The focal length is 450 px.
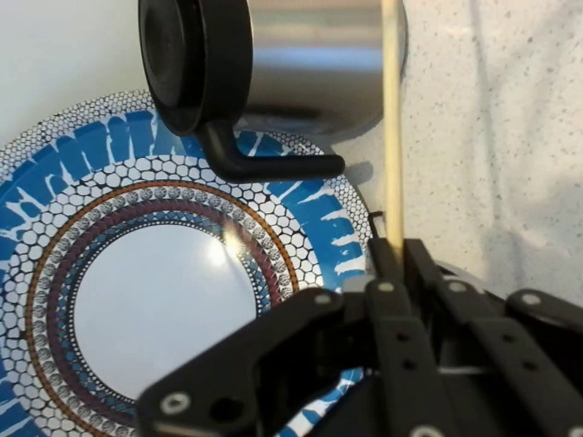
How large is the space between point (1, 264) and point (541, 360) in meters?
0.470

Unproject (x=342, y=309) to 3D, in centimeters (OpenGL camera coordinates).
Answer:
(1.4, -2.5, -12.1)

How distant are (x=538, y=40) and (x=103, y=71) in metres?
0.406

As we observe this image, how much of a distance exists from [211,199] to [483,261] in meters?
0.255

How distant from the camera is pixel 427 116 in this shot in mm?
356

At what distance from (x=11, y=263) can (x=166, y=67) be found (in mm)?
256

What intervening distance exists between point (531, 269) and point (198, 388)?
0.287 m

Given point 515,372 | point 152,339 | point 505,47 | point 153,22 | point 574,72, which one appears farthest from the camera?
point 152,339

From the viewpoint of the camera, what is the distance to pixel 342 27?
1.076 ft

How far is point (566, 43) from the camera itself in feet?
0.852

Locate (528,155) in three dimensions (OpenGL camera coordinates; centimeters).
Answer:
(15.9, 4.2, -29.3)

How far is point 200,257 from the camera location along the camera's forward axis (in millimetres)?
439

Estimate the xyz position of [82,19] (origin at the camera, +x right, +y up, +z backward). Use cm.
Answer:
(-21.7, 20.7, -47.6)

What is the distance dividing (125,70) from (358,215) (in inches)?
11.32

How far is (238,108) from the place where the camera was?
0.317 metres

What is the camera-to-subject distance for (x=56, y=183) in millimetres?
438

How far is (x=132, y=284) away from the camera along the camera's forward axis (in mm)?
436

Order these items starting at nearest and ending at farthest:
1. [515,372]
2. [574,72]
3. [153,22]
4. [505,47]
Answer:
1. [515,372]
2. [574,72]
3. [505,47]
4. [153,22]

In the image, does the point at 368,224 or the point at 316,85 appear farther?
the point at 368,224

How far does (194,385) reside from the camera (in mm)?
90

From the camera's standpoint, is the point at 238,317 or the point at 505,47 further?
the point at 238,317

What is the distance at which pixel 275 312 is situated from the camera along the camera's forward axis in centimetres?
11.5

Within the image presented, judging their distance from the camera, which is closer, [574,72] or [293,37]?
[574,72]
